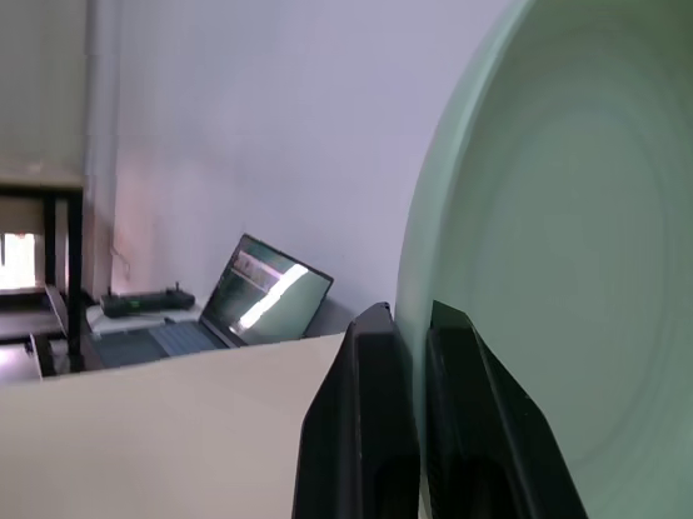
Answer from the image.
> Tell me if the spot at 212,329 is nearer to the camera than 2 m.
Yes.
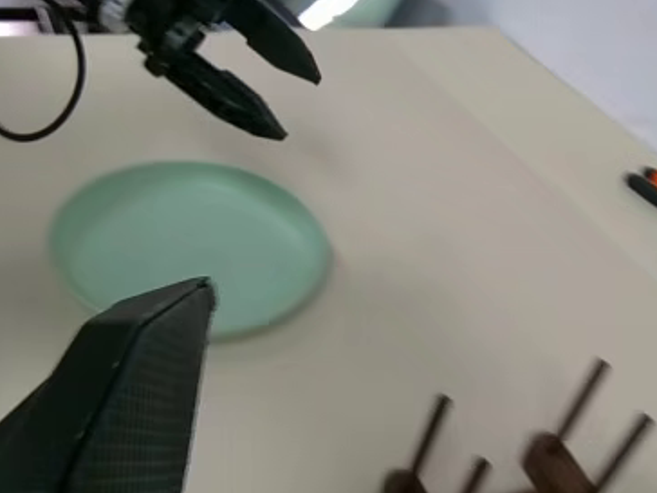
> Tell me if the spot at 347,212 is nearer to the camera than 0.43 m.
No.
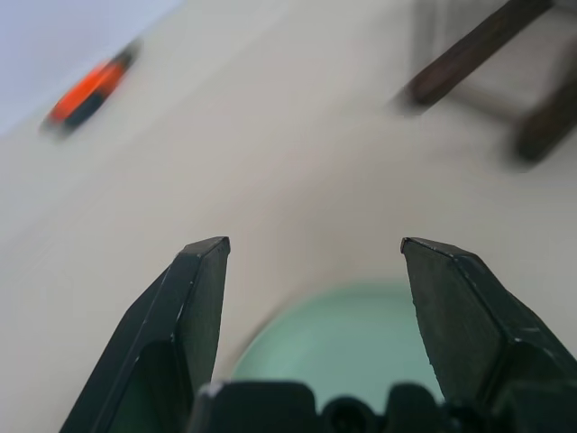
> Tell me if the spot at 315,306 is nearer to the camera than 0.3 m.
Yes.
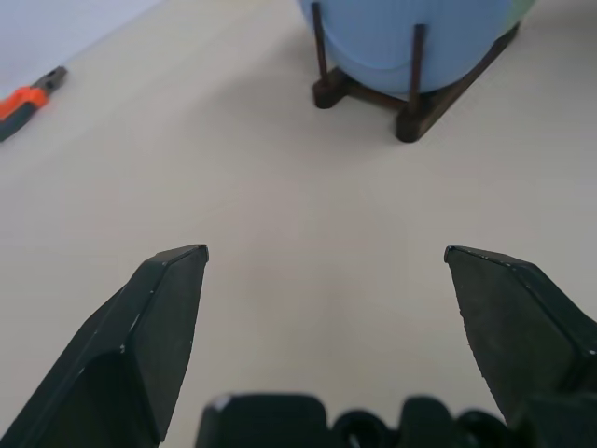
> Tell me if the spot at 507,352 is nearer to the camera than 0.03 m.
No.
